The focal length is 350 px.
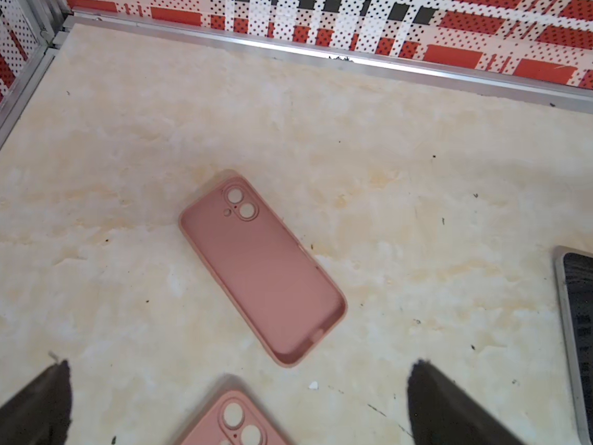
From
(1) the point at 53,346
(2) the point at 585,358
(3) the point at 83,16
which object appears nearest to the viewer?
(1) the point at 53,346

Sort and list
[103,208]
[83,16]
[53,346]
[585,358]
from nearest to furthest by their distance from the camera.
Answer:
1. [53,346]
2. [103,208]
3. [585,358]
4. [83,16]

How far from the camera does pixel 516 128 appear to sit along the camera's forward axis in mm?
422

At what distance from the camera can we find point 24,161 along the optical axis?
0.298 meters

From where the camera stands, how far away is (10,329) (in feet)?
0.818

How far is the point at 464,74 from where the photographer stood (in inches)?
18.37

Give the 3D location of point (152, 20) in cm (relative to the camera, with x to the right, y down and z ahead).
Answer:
(-19.0, -24.9, 41.8)

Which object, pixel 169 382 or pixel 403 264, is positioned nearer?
pixel 169 382

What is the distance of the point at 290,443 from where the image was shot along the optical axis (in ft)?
0.871

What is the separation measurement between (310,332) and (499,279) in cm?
17.5

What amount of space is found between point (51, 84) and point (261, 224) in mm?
273

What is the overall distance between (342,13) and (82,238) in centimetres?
37.8

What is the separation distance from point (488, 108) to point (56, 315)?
47.6 cm

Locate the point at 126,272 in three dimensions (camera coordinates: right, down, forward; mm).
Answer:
(-143, 39, 283)

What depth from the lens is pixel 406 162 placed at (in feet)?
1.242

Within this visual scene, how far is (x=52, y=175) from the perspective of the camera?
11.79 inches

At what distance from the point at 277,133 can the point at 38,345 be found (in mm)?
273

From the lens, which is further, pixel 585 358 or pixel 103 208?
pixel 585 358

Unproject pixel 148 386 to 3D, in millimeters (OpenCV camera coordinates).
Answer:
(-110, 112, 258)

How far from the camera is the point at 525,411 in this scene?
0.308 meters

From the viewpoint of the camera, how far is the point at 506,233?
1.203 ft

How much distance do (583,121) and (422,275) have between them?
280 mm

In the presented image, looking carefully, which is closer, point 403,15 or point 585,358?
point 585,358
